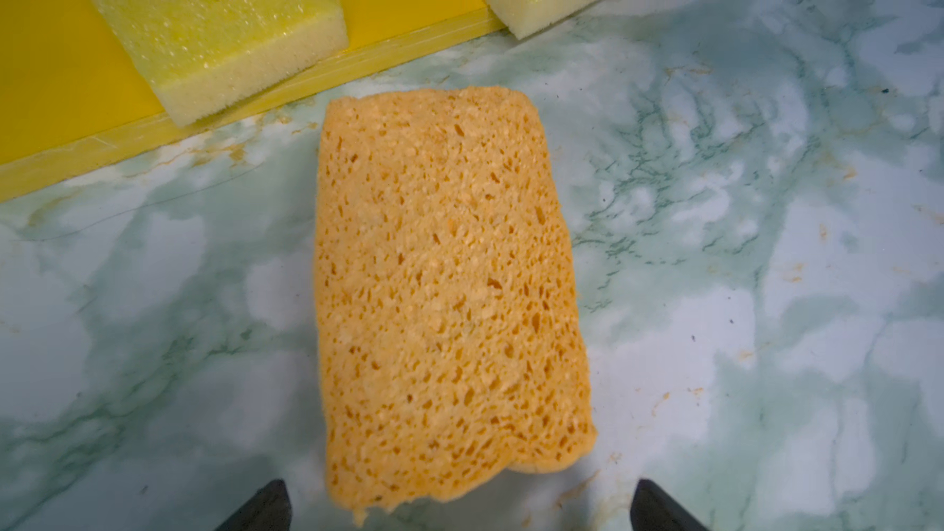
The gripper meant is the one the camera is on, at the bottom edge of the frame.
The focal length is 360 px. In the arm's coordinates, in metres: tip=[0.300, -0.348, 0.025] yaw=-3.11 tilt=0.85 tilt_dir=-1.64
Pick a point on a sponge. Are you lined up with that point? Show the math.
Sponge: at (209, 51)
Going straight down, the gripper lands at: (453, 498)
Error right in the picture ~ -0.082 m
Error up in the picture ~ 0.126 m
Picture right, in the arm's axes = (cos(yaw), sin(yaw)) = (cos(-3.11), sin(-3.11)) = (-1.000, -0.032)
Picture up, in the arm's axes = (-sin(yaw), cos(yaw)) = (0.032, -1.000)
Move = error right * picture right + error up * picture up = -0.082 * (-1.000, -0.032) + 0.126 * (0.032, -1.000) = (0.086, -0.123) m
Target = tip + move = (0.300, -0.348) + (0.086, -0.123) = (0.386, -0.471) m
Distance to move = sqrt(0.086**2 + (-0.123)**2) = 0.150 m
Lined up (within 0.02 m)? 0.150 >= 0.02, so no
